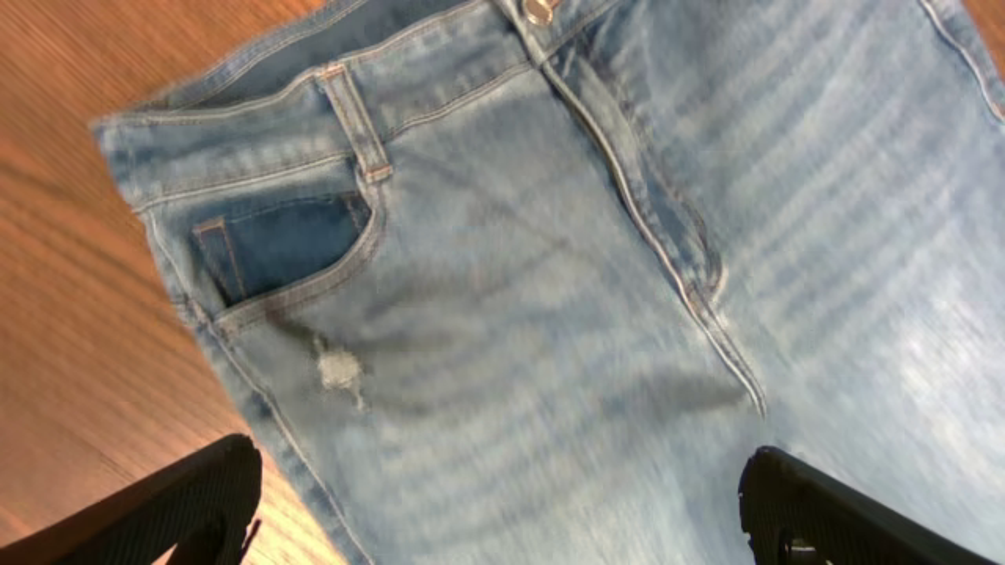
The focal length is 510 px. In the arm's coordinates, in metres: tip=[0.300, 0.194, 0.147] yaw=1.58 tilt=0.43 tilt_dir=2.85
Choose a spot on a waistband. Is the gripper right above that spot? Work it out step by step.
Waistband: at (424, 52)
Going straight down, the gripper lands at: (457, 337)
Offset right in the image ≈ -0.018 m
Offset up in the image ≈ 0.136 m
Image right, in the arm's axes = (cos(yaw), sin(yaw)) = (cos(1.58), sin(1.58)) = (-0.009, 1.000)
Image up, in the arm's axes = (-sin(yaw), cos(yaw)) = (-1.000, -0.009)
Move = offset right × image right + offset up × image up = -0.018 × (-0.009, 1.000) + 0.136 × (-1.000, -0.009) = (-0.136, -0.019) m
Target = tip + move = (0.300, 0.194) + (-0.136, -0.019) = (0.164, 0.175) m
Length of the move = √((-0.136)² + (-0.019)²) = 0.137 m
Lined up (within 0.02 m)? 0.137 ≥ 0.02, so no
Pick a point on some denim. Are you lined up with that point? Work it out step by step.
Denim: at (573, 253)
Going straight down, the gripper lands at: (457, 337)
Offset right in the image ≈ 0.057 m
Offset up in the image ≈ 0.041 m
Image right, in the arm's axes = (cos(yaw), sin(yaw)) = (cos(1.58), sin(1.58)) = (-0.009, 1.000)
Image up, in the arm's axes = (-sin(yaw), cos(yaw)) = (-1.000, -0.009)
Move = offset right × image right + offset up × image up = 0.057 × (-0.009, 1.000) + 0.041 × (-1.000, -0.009) = (-0.042, 0.057) m
Target = tip + move = (0.300, 0.194) + (-0.042, 0.057) = (0.258, 0.251) m
Length of the move = √((-0.042)² + 0.057²) = 0.071 m
Lined up (within 0.02 m)? 0.071 ≥ 0.02, so no
